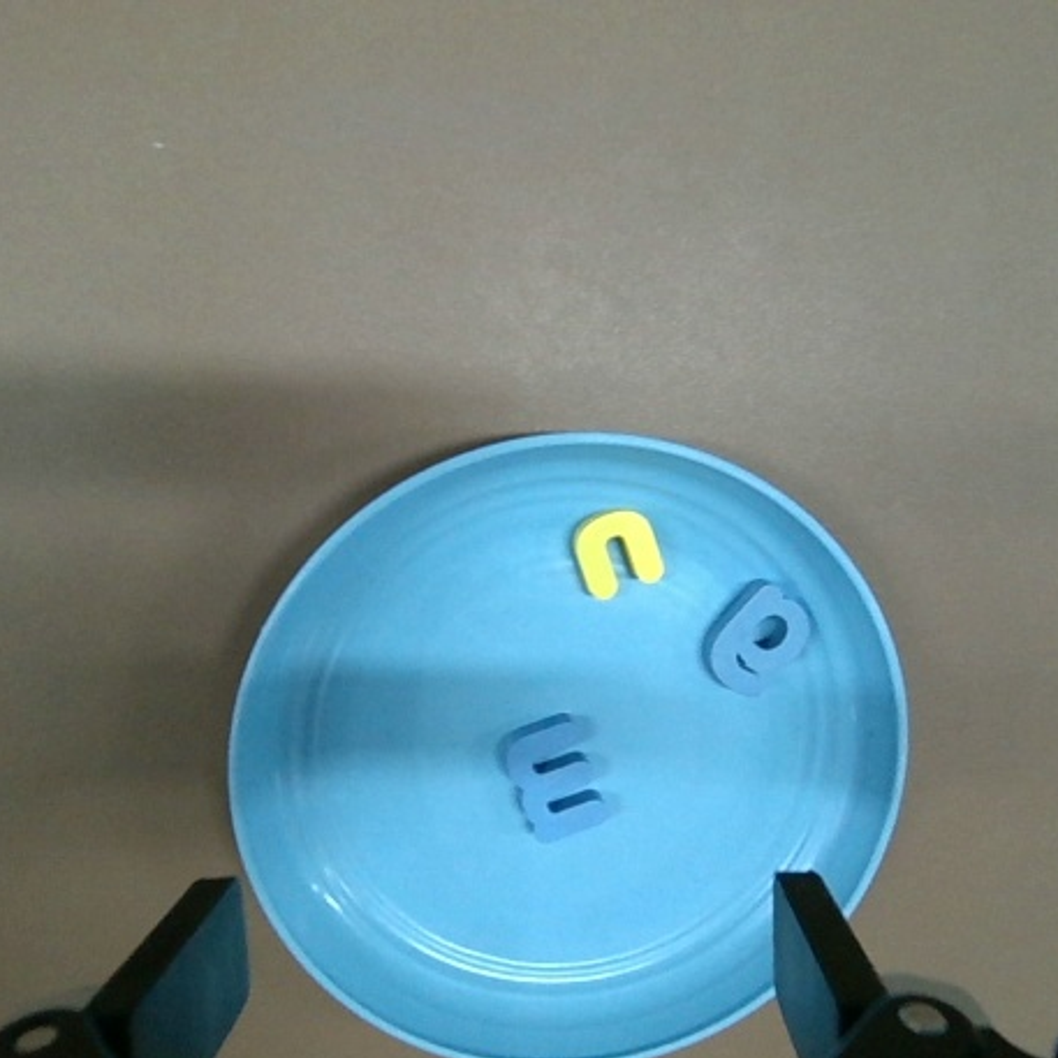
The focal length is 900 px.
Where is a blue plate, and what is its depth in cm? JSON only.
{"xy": [336, 765], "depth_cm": 26.5}
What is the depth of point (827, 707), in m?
0.281
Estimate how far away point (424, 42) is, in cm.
24.0
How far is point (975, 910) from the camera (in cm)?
31.5
